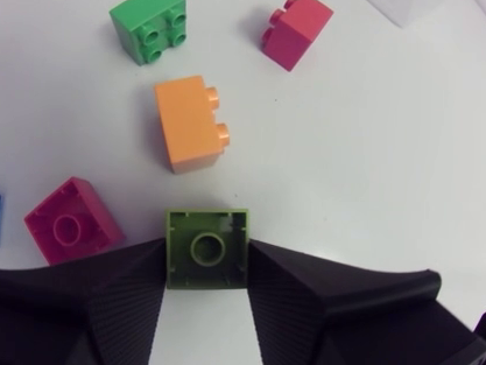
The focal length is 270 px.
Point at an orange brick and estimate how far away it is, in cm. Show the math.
Position in the image: (191, 120)
Endpoints: (162, 129), (215, 118)
Span in pixels = sqrt((215 - 162)**2 + (129 - 118)**2) = 54 px
Physical span ~ 1.9 cm
Depth = focal length * physical span / span in pixels = 270 * 1.9 / 54 = 9.5 cm
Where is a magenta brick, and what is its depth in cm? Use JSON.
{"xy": [72, 220], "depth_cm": 10.1}
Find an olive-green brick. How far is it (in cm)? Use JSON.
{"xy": [208, 248], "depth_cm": 9.4}
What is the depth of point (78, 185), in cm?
9.7
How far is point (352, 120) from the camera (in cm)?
13.5
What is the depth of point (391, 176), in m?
0.13
